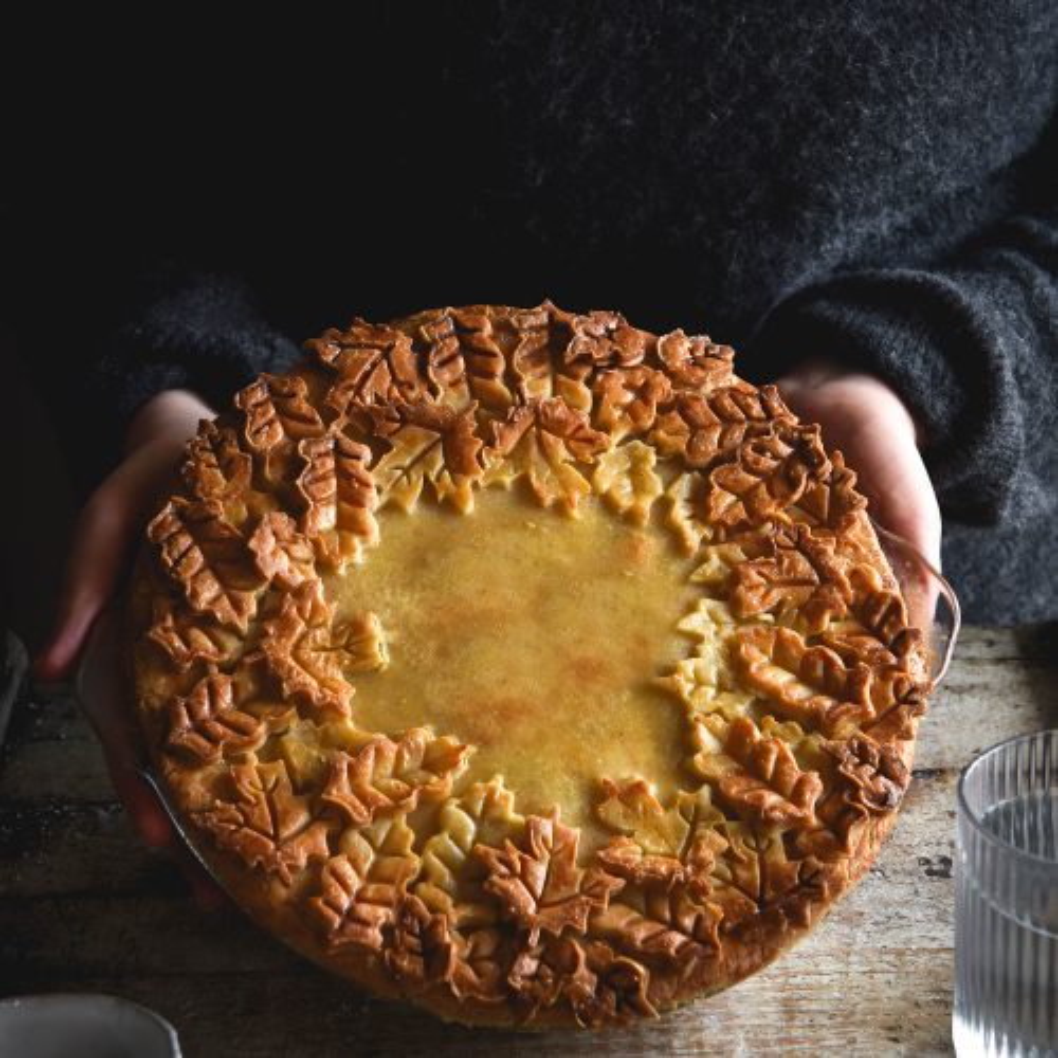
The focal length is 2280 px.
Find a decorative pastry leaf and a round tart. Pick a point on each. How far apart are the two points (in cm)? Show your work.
Decorative pastry leaf: at (824, 682), depth ≈ 78.3 cm
Round tart: at (525, 665), depth ≈ 77.6 cm
Offset across the image ≈ 10.3 cm
Depth offset = 78.3 − 77.6 = 0.7 cm
Total distance = √(offset across the image² + depth offset²) = √(10.3² + 0.7²) = 10.3 cm
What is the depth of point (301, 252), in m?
0.977
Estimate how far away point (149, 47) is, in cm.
93.1
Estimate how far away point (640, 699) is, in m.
0.774
